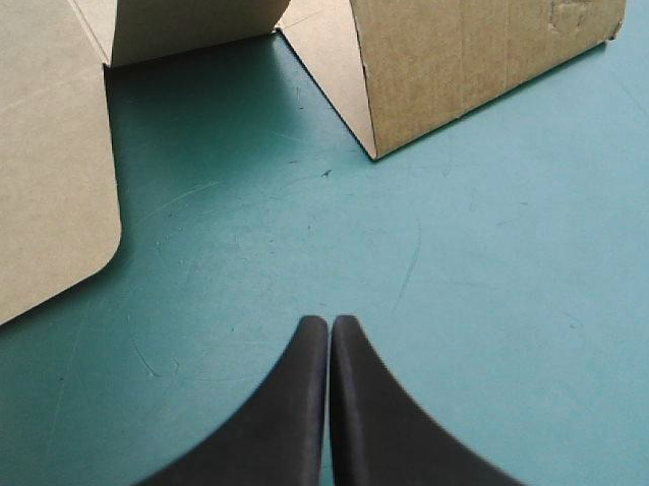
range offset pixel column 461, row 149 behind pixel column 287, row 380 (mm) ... 179
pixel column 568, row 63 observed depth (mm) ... 296
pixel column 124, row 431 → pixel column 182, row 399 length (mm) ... 25
